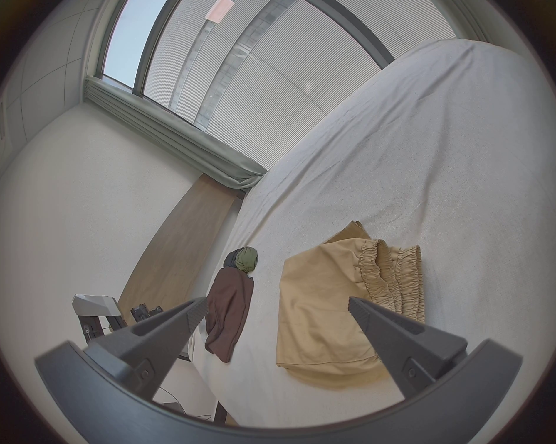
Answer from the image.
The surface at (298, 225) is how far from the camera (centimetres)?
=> 46.3 centimetres.
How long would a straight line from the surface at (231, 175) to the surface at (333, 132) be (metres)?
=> 0.972 metres.
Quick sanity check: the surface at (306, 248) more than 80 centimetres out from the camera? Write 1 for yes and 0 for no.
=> 0
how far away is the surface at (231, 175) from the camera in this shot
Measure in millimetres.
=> 1318 millimetres.
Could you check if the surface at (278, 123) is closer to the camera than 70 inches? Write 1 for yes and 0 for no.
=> 1
